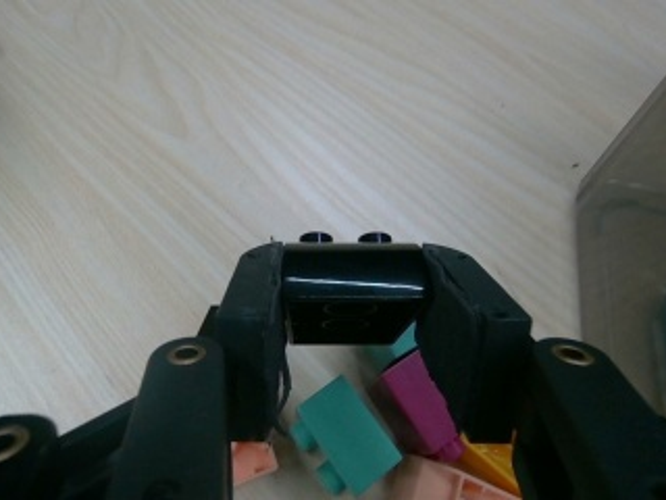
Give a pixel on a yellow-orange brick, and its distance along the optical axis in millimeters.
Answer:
[485, 463], 151 millimeters

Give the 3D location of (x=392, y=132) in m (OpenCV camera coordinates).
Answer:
(0.031, -0.062, 0.238)

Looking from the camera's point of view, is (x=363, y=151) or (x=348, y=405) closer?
(x=348, y=405)

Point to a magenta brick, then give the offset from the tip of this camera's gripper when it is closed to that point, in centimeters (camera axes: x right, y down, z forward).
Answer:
[415,401], offset (2.3, 4.3, 3.6)

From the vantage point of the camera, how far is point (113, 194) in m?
0.207

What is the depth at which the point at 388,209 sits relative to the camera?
0.713 ft

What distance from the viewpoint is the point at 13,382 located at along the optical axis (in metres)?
0.167

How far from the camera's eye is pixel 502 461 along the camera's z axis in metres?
0.152

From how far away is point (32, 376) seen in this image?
16.9cm

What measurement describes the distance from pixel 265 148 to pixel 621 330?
0.182 meters

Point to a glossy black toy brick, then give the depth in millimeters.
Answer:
(352,294), 92 millimeters

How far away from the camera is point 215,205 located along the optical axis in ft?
0.688

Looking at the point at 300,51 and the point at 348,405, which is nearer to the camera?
the point at 348,405

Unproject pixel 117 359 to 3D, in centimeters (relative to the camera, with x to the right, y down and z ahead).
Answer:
(-8.5, 4.3, 17.5)

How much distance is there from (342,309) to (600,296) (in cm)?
16.2

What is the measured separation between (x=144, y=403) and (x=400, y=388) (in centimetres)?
10.7

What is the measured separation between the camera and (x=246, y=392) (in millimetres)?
73

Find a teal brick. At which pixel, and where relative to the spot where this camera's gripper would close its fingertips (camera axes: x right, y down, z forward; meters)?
(346,432), offset (0.000, 0.051, 0.029)

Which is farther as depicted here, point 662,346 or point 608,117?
point 608,117

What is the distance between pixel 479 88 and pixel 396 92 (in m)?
0.048

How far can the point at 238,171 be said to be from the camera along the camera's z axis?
0.219 m
